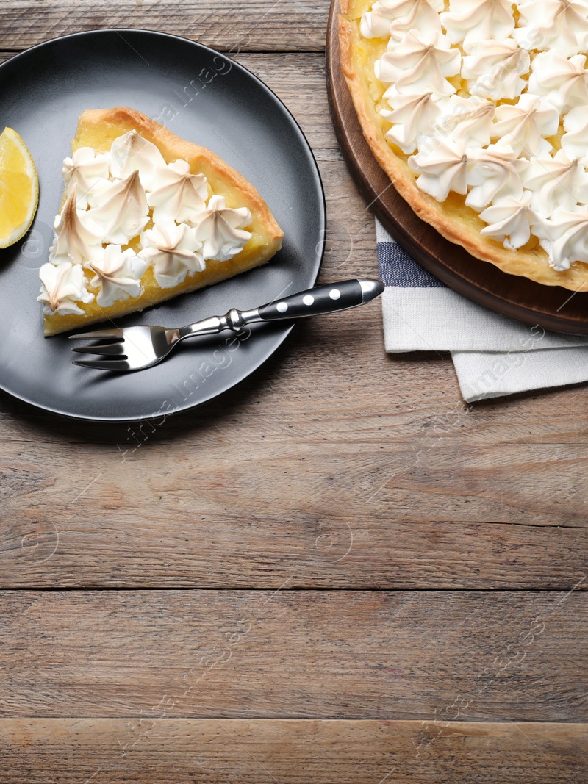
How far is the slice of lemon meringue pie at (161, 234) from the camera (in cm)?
105.6
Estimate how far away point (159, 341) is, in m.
1.050
